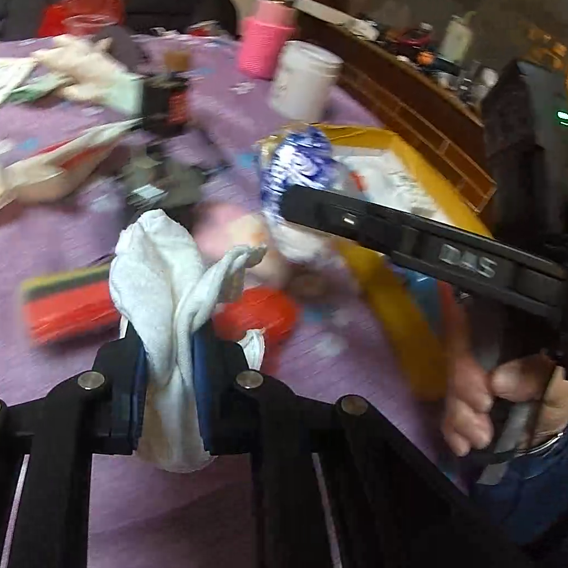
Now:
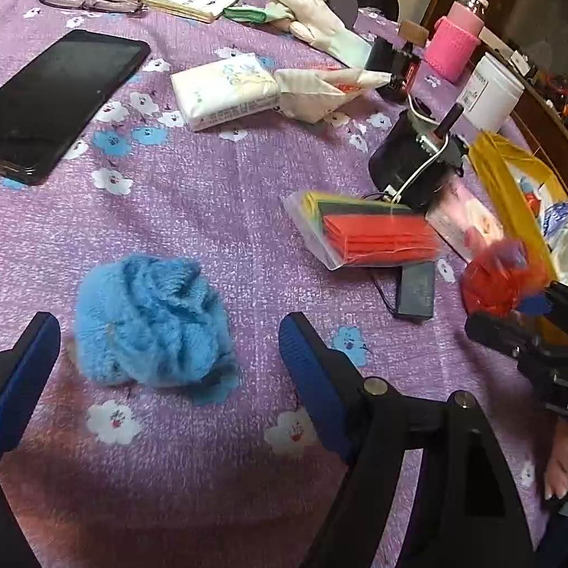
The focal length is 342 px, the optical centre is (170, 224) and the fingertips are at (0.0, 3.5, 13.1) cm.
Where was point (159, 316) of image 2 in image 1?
out of view
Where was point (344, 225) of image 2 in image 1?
[43, 308]
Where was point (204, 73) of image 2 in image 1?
out of view
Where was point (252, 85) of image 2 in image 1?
out of view
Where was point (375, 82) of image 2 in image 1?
[118, 135]
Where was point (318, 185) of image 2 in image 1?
[51, 264]
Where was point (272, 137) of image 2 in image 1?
[17, 228]
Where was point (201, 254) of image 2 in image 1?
out of view
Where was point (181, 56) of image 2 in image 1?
out of view
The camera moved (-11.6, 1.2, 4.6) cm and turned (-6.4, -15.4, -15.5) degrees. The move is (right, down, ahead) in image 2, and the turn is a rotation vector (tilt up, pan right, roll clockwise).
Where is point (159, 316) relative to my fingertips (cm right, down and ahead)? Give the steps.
In image 1: out of view, so can't triangulate
Depth by eye ≈ 10.5 cm
Right of the camera = (x - centre x) * depth / focal length = (159 - 170) * 10.5 / 342 = -0.3 cm
Down from the camera = (y - centre y) * depth / focal length = (316 - 224) * 10.5 / 342 = 2.8 cm
From the fingertips = (right, down, depth) - fingertips = (-0.3, 2.8, 10.5) - (0.0, 3.5, 13.1) = (-0.3, -0.7, -2.6) cm
Between the fingers? maybe
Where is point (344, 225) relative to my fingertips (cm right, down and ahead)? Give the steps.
In image 1: (43, 308)
Lens distortion: too large to triangulate
Depth by eye ≈ 15.2 cm
Right of the camera ≈ 8.6 cm
Down from the camera ≈ 0.0 cm
From the fingertips = (right, down, depth) - fingertips = (8.6, 0.0, 15.2) - (0.0, 3.5, 13.1) = (8.6, -3.5, 2.1) cm
Between the fingers? no
